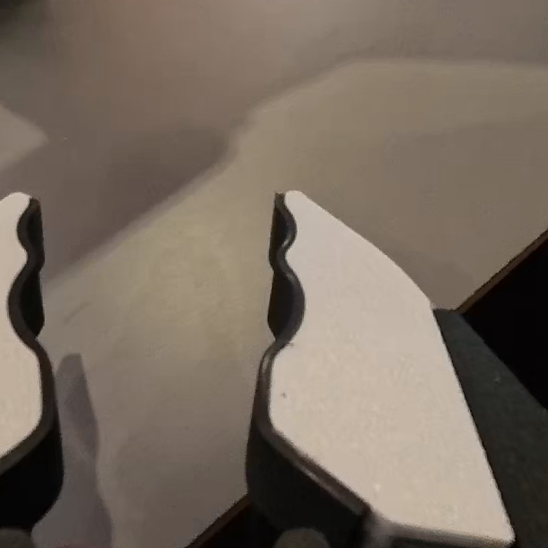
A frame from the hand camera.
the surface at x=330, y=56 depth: 0.227 m
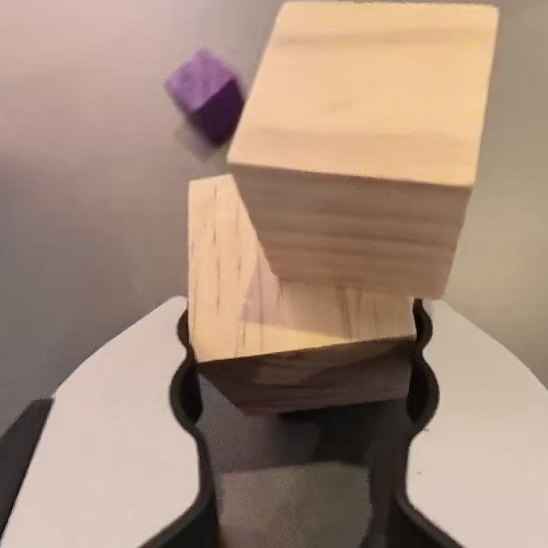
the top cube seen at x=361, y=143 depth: 0.077 m
